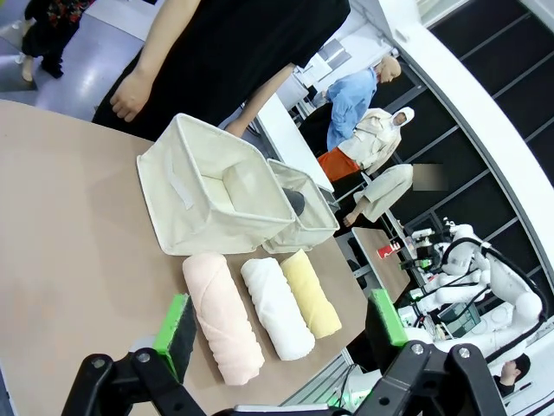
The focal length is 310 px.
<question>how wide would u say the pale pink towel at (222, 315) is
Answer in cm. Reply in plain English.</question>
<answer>For the pale pink towel at (222, 315), the width is 7 centimeters.</answer>
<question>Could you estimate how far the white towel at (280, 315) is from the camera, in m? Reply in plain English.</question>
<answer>The white towel at (280, 315) is at a depth of 0.57 meters.</answer>
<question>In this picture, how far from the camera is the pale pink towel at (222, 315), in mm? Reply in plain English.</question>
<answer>The pale pink towel at (222, 315) has a depth from the camera of 452 millimeters.</answer>
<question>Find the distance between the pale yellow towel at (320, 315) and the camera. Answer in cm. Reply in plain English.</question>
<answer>Measured from the camera, the pale yellow towel at (320, 315) is 70 centimeters away.</answer>
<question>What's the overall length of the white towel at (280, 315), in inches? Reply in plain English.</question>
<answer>The real-world length of the white towel at (280, 315) comes to approximately 8 inches.</answer>
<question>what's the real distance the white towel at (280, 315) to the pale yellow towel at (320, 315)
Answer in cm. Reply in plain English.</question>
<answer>The 3D distance between the white towel at (280, 315) and the pale yellow towel at (320, 315) comes to 16 centimeters.</answer>
